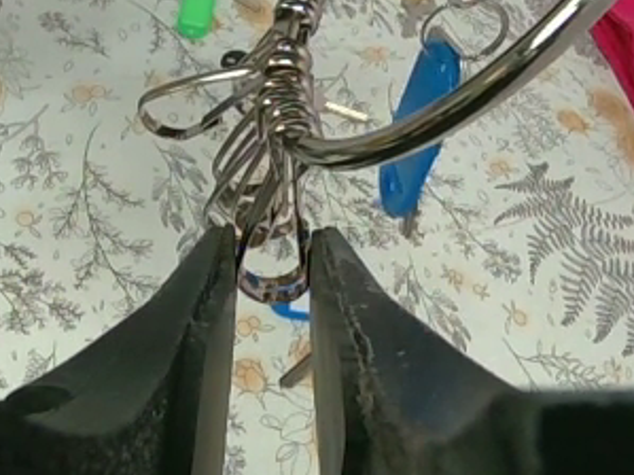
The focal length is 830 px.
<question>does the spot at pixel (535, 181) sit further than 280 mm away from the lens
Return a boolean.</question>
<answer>True</answer>
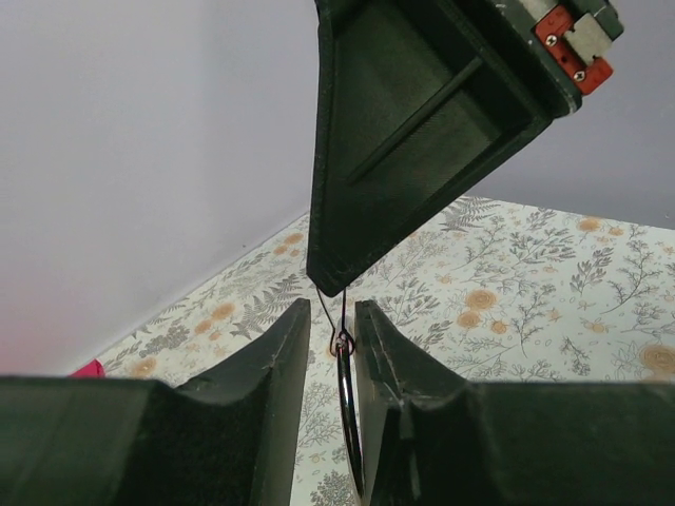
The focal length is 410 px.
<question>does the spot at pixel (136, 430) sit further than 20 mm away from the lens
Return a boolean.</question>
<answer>True</answer>
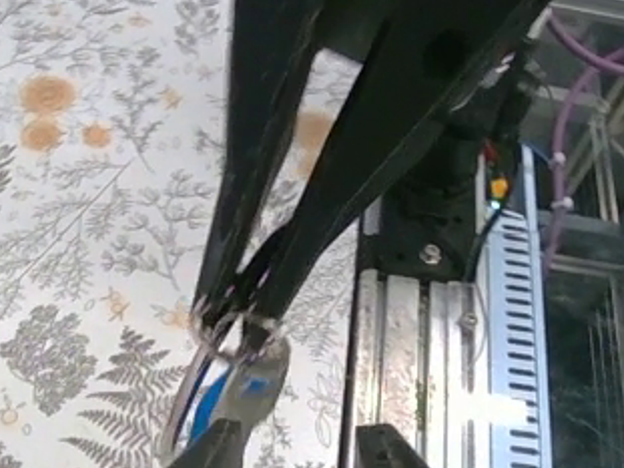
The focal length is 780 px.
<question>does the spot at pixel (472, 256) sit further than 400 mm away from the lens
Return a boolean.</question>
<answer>True</answer>
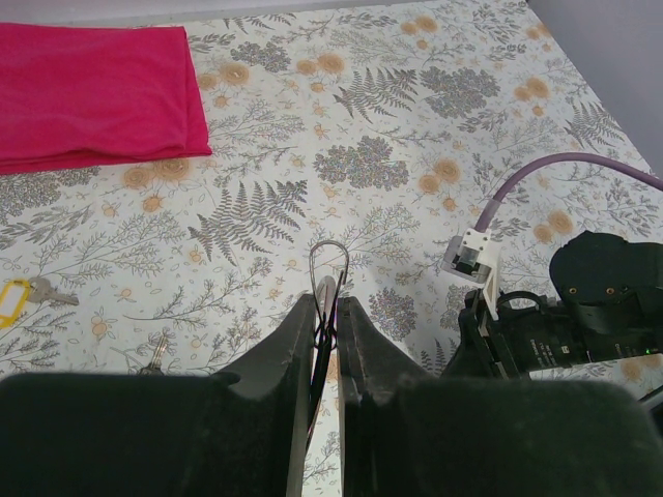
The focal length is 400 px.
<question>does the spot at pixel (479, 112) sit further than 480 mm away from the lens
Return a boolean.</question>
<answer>True</answer>
